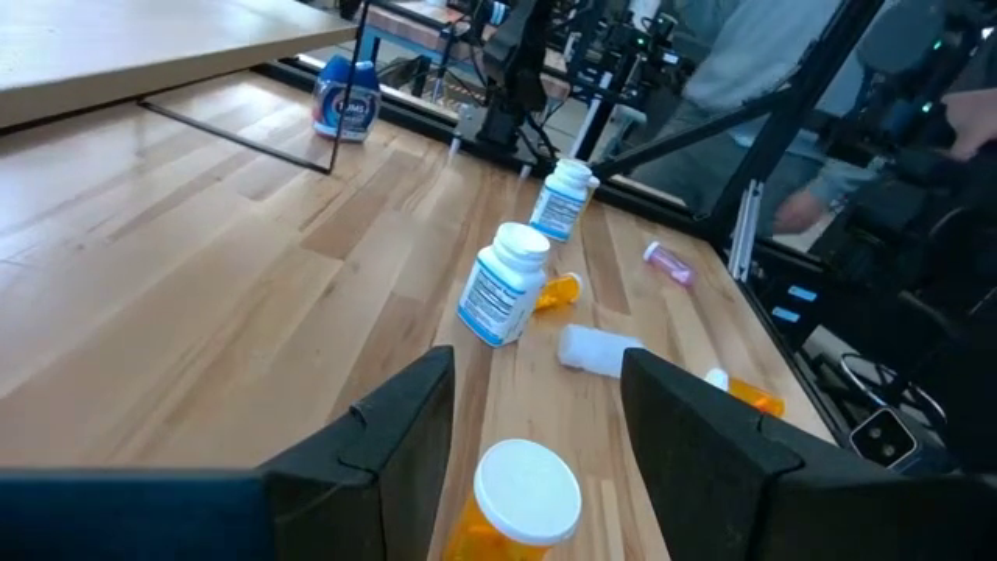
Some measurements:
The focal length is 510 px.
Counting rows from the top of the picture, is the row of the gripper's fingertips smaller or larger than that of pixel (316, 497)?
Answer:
The row number is smaller for the gripper's fingertips.
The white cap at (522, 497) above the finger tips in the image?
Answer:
No.
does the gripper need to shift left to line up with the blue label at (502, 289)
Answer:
Yes.
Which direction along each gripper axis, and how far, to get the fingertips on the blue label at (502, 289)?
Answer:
Measured from the fingertips in the end effector's frame, the blue label at (502, 289) lies 1.1 cm to the left, 7.0 cm down and 24.0 cm forward.
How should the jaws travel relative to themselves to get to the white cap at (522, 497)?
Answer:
The move is 0.2 cm to the left, 9.2 cm down and 6.2 cm forward.
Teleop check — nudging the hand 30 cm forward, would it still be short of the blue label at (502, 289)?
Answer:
No.
